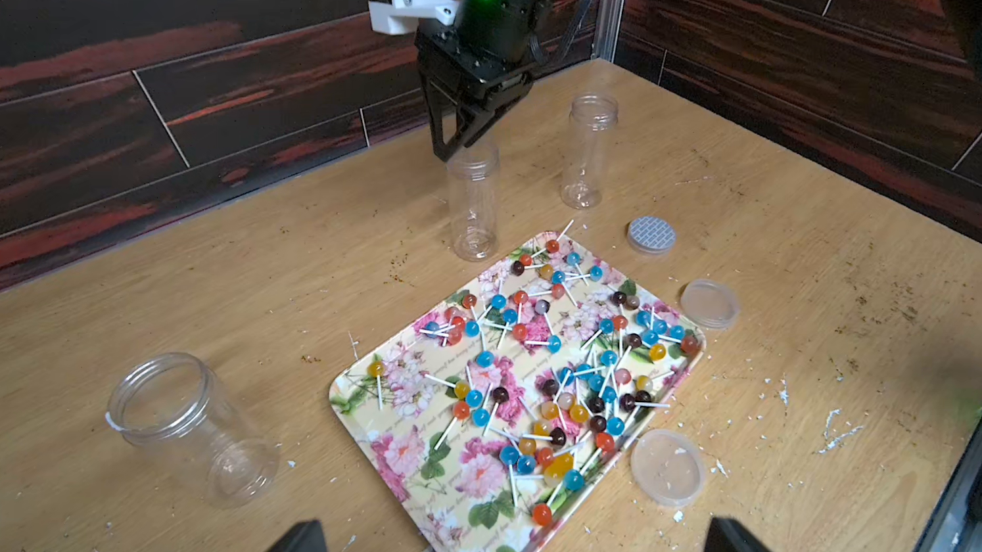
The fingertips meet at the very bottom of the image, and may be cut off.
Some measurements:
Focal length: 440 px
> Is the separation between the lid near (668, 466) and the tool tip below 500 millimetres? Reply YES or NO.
YES
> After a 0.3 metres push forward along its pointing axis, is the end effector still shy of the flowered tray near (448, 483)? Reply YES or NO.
NO
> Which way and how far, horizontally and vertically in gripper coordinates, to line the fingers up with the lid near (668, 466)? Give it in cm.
13 centimetres to the right, 19 centimetres down
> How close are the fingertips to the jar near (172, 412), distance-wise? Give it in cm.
27 centimetres
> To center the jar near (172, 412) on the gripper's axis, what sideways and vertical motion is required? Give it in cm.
21 centimetres to the left, 10 centimetres down
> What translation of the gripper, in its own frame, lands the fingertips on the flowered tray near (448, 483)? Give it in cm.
4 centimetres to the left, 19 centimetres down, 18 centimetres forward
